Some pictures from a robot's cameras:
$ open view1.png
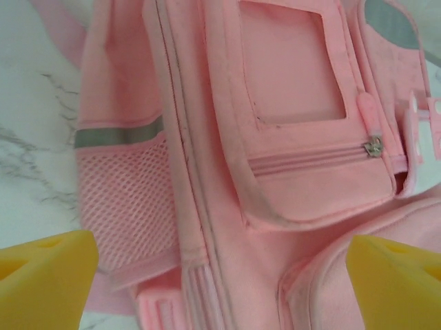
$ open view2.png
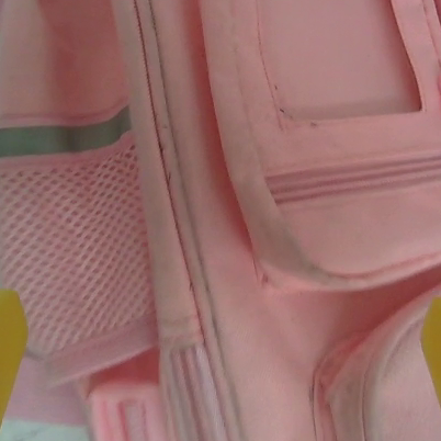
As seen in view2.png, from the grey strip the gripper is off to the right.
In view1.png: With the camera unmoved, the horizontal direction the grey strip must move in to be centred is right.
